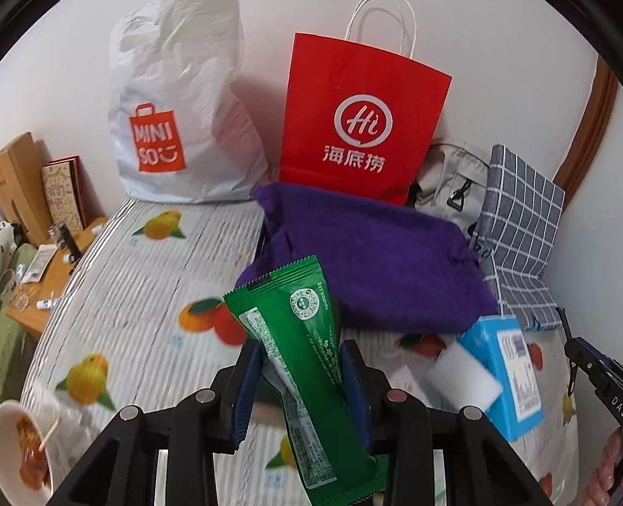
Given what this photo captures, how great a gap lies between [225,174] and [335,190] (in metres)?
0.181

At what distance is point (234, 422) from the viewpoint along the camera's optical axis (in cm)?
6.2

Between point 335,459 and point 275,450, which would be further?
point 275,450

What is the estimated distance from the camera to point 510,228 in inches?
14.33

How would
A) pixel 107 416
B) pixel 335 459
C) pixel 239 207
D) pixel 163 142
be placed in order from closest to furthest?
pixel 335 459, pixel 107 416, pixel 163 142, pixel 239 207

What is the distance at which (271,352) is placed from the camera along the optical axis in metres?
0.107

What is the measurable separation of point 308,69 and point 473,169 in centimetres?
31.6

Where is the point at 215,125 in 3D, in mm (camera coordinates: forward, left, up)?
(275, 113, 157)

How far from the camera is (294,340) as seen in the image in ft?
0.358

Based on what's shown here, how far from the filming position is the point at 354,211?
1.352 feet

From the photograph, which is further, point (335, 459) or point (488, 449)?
point (335, 459)

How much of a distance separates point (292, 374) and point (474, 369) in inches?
8.26

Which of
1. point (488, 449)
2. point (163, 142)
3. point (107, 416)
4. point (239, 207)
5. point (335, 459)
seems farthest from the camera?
point (239, 207)

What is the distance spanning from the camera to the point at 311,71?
29.2 cm

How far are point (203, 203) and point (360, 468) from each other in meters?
0.398

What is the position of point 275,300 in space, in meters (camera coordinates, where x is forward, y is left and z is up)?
(0.119, 0.017, -0.022)

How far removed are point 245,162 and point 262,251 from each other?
14.9cm

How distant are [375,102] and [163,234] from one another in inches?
13.90

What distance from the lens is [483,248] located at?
1.205 feet

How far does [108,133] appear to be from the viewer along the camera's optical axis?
1.374ft

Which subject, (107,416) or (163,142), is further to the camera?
(163,142)

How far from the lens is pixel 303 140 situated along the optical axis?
37.2cm

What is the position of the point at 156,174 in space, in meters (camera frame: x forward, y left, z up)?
(0.312, 0.217, 0.118)
